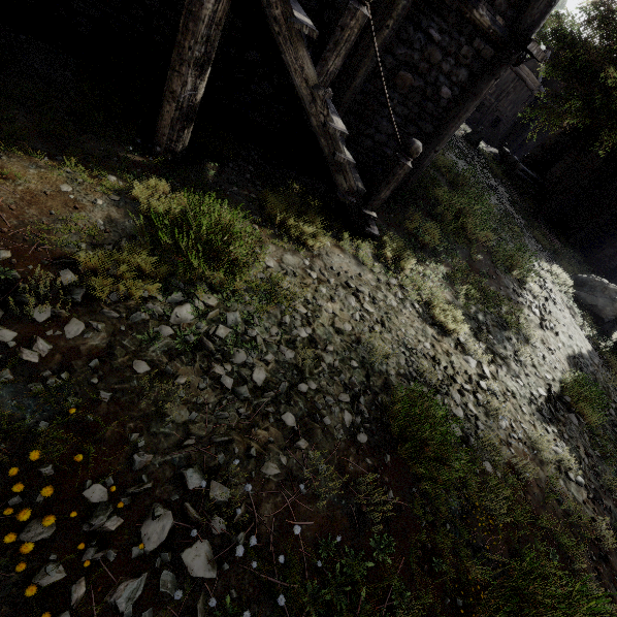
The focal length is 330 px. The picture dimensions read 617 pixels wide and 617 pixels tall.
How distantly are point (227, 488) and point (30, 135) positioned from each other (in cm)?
439

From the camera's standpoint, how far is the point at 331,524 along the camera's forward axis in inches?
113

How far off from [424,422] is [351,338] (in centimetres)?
138

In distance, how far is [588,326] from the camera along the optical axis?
35.7 ft

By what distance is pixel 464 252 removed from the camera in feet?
27.4

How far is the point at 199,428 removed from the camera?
2796 mm

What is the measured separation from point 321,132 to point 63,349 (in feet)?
14.0

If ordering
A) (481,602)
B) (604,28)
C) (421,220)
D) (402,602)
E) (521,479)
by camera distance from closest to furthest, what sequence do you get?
1. (402,602)
2. (481,602)
3. (521,479)
4. (421,220)
5. (604,28)

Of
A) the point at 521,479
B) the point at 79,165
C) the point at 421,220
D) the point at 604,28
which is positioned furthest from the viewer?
the point at 604,28

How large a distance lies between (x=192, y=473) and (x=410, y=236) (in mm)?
6745

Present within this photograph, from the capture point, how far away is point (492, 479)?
4187mm

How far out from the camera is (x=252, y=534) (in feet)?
8.27

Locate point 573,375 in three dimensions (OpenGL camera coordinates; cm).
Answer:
(608, -153, -757)

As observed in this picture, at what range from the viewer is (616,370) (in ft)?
31.5

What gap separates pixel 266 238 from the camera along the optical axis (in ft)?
15.6

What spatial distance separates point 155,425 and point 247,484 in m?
0.87

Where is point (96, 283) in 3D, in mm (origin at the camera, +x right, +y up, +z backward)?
(-1915, 226, -2987)

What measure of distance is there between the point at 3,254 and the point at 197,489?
2.53 m

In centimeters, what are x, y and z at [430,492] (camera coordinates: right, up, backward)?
(136, -205, -365)

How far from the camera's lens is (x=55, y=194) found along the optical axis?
11.4ft

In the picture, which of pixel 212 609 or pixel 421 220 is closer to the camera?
pixel 212 609

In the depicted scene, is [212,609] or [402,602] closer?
[212,609]

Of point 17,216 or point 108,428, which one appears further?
point 17,216
